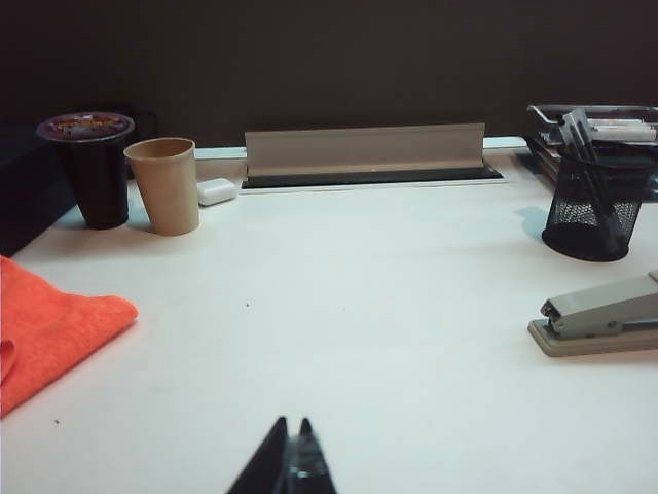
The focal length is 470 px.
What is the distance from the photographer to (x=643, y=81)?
2.429ft

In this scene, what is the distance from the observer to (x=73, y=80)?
684 mm

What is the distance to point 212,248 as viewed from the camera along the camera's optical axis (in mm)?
505

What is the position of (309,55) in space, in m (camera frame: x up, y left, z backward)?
(0.282, 0.041, -0.685)

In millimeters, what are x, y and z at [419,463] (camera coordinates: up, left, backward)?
(-126, -48, -274)

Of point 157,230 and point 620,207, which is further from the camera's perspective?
point 157,230

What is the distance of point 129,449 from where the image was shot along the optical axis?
0.940 feet

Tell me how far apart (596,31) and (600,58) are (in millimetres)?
41

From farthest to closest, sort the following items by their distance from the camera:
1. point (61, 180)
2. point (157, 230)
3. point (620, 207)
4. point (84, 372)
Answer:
point (61, 180) → point (157, 230) → point (620, 207) → point (84, 372)

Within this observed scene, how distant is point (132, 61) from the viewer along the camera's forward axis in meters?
0.676

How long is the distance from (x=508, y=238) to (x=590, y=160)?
111 millimetres

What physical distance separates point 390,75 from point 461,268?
0.376 m

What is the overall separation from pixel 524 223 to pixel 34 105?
0.711 metres

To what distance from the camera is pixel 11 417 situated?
308mm

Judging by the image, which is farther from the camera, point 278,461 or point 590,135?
point 590,135

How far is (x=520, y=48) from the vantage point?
2.305ft

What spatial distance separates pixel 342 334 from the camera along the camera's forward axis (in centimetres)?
37.5
